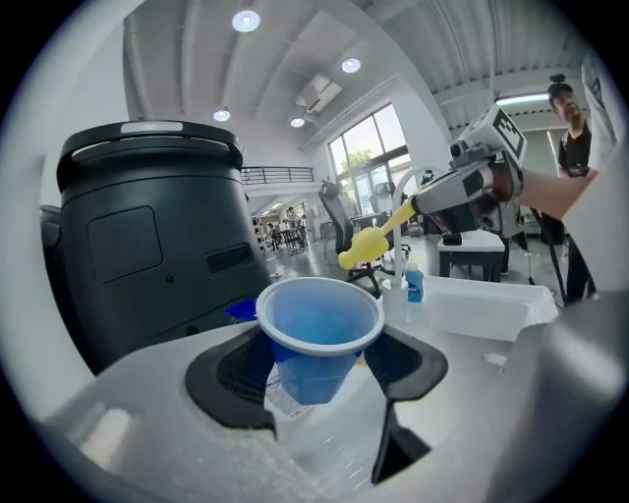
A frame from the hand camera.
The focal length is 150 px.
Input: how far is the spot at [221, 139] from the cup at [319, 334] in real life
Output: 421 mm or so.
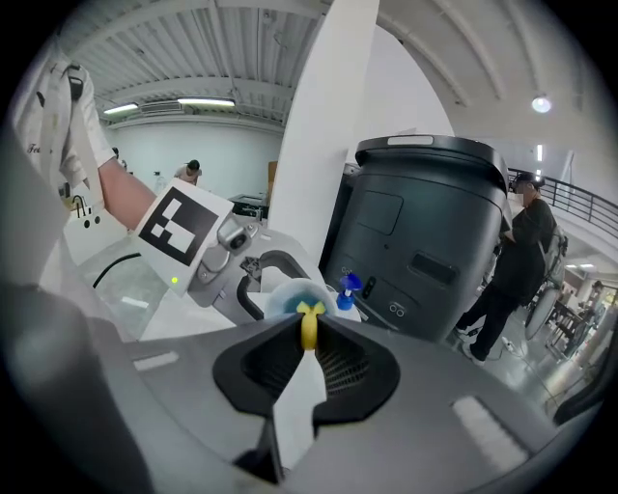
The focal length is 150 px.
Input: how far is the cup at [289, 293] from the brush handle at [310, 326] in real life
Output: 67 mm or so.
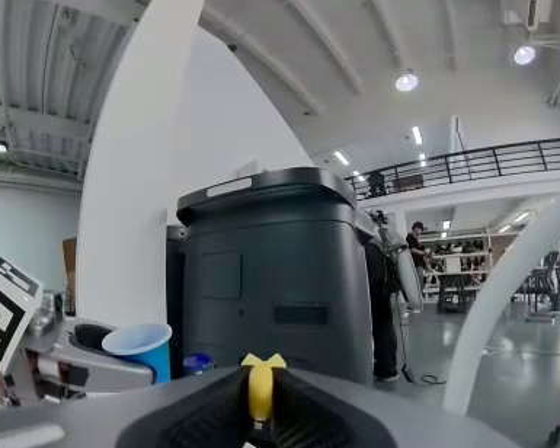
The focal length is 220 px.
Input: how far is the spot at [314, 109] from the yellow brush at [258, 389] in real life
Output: 6499 mm or so.
